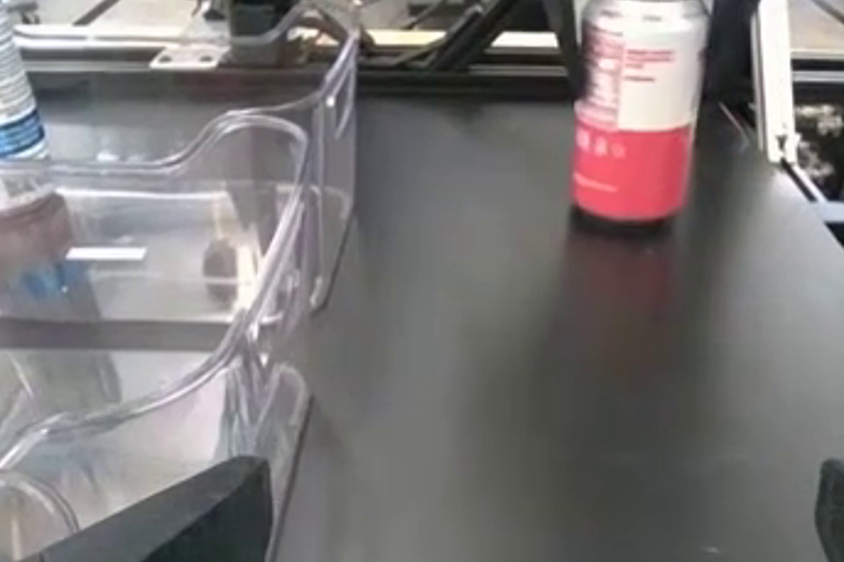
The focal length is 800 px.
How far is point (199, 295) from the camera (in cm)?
39.7
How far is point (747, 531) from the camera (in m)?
0.287
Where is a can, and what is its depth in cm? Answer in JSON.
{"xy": [648, 20], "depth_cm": 39.1}
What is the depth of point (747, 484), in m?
0.305
